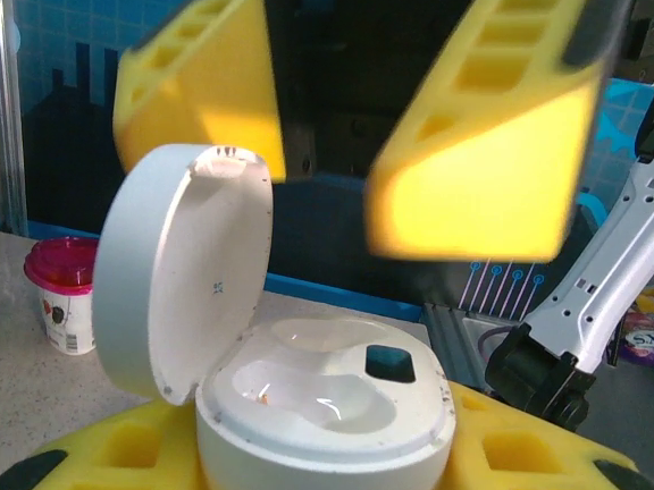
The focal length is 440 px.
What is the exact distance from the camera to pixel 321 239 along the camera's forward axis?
29.06 inches

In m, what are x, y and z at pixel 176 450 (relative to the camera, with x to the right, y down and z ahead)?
(-0.021, 0.029, 0.061)

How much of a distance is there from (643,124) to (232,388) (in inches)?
18.55

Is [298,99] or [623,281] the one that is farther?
[623,281]

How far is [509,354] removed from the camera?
423mm

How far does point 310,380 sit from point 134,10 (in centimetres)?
71.3

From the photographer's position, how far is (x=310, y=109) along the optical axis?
0.504 ft

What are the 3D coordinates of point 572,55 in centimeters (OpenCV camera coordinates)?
(3.8, -2.9, 6.8)

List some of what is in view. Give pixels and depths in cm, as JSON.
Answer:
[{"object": "white charging case", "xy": [321, 413], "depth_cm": 6.0}, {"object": "pink-lidded cup", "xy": [60, 294], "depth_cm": 43.0}]

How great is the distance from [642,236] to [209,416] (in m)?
0.43

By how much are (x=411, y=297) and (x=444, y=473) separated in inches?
28.17

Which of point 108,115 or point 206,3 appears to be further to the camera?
point 108,115

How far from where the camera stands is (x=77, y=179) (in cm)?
72.7

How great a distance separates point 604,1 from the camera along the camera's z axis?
75mm

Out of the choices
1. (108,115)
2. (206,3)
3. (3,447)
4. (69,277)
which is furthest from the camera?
(108,115)

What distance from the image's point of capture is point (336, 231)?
730mm

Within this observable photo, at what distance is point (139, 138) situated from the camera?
95mm

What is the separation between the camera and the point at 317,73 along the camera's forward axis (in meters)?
0.15
